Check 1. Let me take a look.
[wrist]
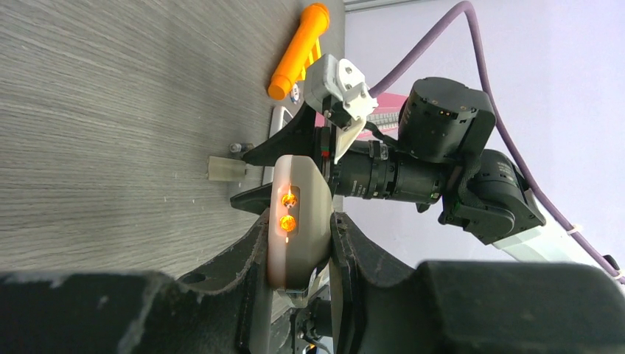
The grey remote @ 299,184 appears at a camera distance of 0.11 m.
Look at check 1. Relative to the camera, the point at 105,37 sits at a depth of 0.21 m.
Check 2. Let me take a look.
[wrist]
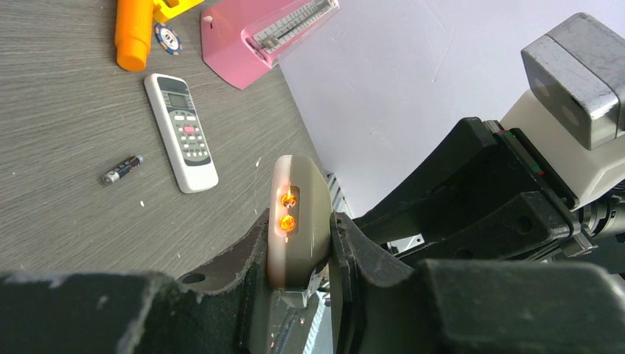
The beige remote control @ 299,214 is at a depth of 0.11 m.
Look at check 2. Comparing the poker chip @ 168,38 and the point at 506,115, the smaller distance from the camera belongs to the point at 506,115.
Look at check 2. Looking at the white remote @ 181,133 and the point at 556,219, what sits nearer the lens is the point at 556,219.
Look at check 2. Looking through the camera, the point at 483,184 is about 0.18 m away.
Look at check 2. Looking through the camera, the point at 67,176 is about 0.24 m away.
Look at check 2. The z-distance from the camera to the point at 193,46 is 0.45 m.
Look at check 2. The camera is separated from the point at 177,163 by 0.33 m.
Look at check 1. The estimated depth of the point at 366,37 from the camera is 0.90 m.
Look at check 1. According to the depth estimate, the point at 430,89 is 0.26 m from the camera.
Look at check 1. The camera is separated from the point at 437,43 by 0.84 m.
